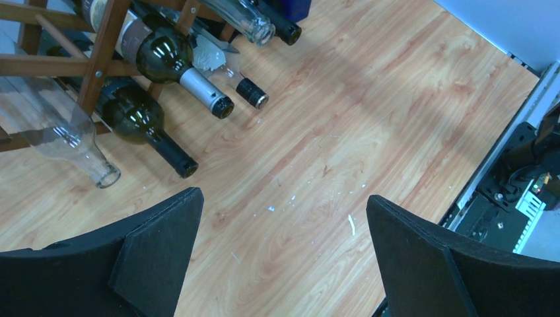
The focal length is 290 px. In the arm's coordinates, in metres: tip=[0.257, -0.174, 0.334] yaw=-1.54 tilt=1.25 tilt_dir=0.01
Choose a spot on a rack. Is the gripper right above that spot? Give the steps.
Rack: pixel (37, 18)
Going straight down, the gripper lands at: (268, 247)
Offset right in the image ≈ -0.300 m
Offset up in the image ≈ 0.247 m
Image right, in the arm's axes = (cos(yaw), sin(yaw)) = (cos(-1.54), sin(-1.54)) = (0.031, -1.000)
Image up, in the arm's axes = (-sin(yaw), cos(yaw)) = (1.000, 0.031)
Move = offset right × image right + offset up × image up = -0.300 × (0.031, -1.000) + 0.247 × (1.000, 0.031) = (0.238, 0.308) m
Goal = tip + move = (0.257, -0.174) + (0.238, 0.308) = (0.495, 0.134) m
Length of the move = √(0.238² + 0.308²) = 0.389 m
Lined up (within 0.02 m)? 0.389 ≥ 0.02, so no
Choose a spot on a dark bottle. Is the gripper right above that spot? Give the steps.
Dark bottle: pixel (129, 110)
Going straight down, the gripper lands at: (268, 247)
Offset right in the image ≈ -0.201 m
Offset up in the image ≈ 0.163 m
Image right, in the arm's axes = (cos(yaw), sin(yaw)) = (cos(-1.54), sin(-1.54)) = (0.031, -1.000)
Image up, in the arm's axes = (-sin(yaw), cos(yaw)) = (1.000, 0.031)
Move = offset right × image right + offset up × image up = -0.201 × (0.031, -1.000) + 0.163 × (1.000, 0.031) = (0.157, 0.206) m
Goal = tip + move = (0.257, -0.174) + (0.157, 0.206) = (0.414, 0.032) m
Length of the move = √(0.157² + 0.206²) = 0.259 m
Lined up (within 0.02 m)? 0.259 ≥ 0.02, so no
